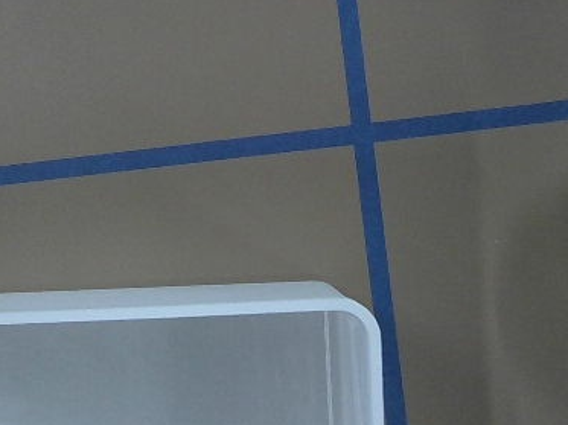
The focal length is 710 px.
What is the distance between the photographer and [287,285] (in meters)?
0.35

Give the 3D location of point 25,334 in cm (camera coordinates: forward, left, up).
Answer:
(36.3, 13.2, -6.2)

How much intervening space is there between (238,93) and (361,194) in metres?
0.08

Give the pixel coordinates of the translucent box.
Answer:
(67, 410)

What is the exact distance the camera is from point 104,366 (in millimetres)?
363

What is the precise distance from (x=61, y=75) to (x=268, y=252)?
13.9 centimetres

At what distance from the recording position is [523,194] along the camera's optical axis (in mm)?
355

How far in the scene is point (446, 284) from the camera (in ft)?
1.18

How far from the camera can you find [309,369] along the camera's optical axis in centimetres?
36.1

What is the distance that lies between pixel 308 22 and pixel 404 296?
146 millimetres

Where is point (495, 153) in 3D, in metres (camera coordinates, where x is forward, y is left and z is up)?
(0.354, -0.105, 0.030)

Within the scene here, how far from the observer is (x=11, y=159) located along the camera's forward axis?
0.36 m

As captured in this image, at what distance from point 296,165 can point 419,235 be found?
0.232 feet

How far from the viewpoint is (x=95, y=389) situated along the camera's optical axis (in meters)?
0.36

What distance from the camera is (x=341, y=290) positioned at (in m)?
0.36
